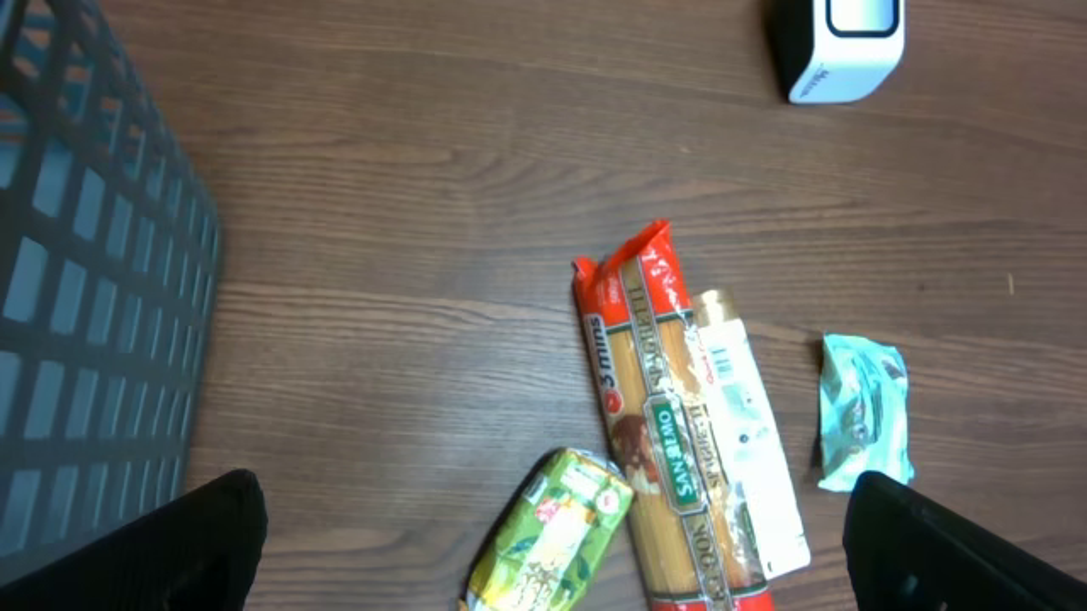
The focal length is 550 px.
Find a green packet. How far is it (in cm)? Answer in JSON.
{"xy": [534, 571], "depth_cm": 35.0}
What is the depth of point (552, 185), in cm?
45.1
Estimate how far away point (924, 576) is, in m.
0.069
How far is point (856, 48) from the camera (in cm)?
46.2
